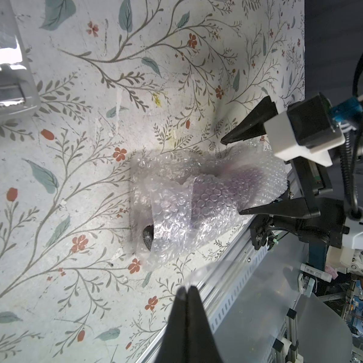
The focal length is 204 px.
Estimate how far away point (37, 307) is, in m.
0.173
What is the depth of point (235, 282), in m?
0.415
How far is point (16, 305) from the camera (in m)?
0.162
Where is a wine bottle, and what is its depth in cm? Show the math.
Pixel: (146, 234)
Edges: (148, 226), (148, 249)
Span in the image = 249 - 226 = 23 px
Real span ≈ 2.3 cm
Depth = focal length × real span / span in the image = 204 × 2.3 / 23 = 20.4 cm
